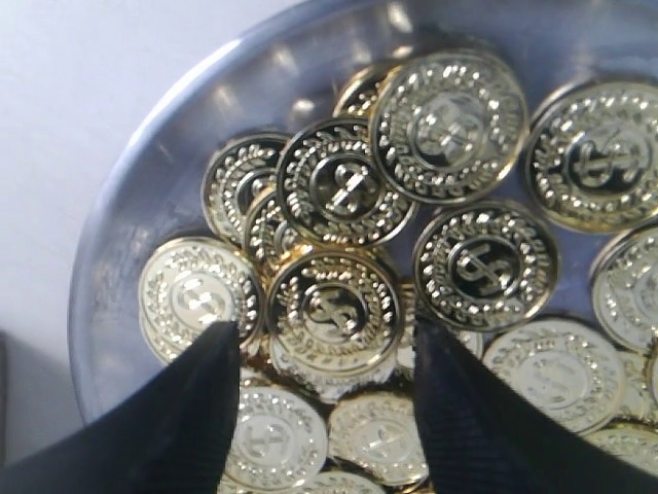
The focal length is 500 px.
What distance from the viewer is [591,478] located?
62 millimetres

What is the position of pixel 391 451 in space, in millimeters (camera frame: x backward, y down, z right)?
(-137, 61, 17)

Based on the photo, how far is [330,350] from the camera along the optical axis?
127 mm

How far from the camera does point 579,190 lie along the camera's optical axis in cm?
10.9

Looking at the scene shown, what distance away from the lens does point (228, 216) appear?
122 mm

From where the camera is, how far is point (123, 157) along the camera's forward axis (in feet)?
0.407

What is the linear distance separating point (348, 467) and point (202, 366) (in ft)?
0.223

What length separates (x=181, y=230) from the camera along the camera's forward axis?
126mm

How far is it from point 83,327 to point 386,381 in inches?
3.18

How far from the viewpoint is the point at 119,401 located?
143 millimetres

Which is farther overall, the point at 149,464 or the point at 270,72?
the point at 270,72

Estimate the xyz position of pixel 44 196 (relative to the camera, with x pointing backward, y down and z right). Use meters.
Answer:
(-0.133, -0.007, -0.074)

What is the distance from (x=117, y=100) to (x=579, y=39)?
0.337ft

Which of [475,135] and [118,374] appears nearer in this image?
[475,135]

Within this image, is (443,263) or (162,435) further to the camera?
(443,263)

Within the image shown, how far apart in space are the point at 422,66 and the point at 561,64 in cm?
2.8

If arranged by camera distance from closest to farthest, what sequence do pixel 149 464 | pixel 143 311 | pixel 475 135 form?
pixel 149 464
pixel 475 135
pixel 143 311

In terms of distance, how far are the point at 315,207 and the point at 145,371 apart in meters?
0.068

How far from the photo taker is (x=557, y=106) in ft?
0.342

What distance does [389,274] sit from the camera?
121 mm

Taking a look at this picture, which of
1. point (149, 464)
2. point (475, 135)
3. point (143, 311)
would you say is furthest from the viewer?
point (143, 311)

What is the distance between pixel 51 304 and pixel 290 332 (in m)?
0.070

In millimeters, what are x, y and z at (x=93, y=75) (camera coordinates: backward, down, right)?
(-121, -35, -56)
